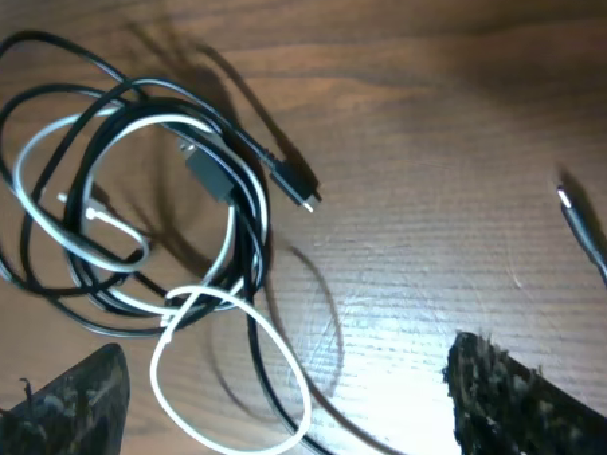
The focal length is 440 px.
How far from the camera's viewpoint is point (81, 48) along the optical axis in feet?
0.83

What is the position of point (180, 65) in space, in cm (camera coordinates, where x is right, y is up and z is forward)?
(-6.6, 8.7, 22.9)

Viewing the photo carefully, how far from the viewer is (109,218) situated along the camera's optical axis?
257 mm

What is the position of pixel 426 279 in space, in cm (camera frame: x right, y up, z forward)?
(5.3, -2.3, 19.4)

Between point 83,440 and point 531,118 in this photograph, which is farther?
point 531,118

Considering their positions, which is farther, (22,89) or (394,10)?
(22,89)

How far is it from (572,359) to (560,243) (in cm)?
4.6

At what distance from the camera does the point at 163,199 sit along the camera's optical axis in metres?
0.24

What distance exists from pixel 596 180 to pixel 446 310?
0.08 m

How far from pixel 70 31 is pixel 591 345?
314mm

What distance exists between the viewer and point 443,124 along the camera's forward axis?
7.26 inches

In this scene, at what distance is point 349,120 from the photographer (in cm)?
19.9

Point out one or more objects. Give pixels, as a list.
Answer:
- white cable (155,361)

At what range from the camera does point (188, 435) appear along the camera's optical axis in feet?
0.85

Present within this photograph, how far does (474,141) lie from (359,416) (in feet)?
0.45

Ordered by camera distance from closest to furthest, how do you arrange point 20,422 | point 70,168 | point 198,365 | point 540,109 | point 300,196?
point 20,422 < point 540,109 < point 300,196 < point 198,365 < point 70,168

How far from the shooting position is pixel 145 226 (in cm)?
25.1

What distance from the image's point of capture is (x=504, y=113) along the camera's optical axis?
0.18 meters
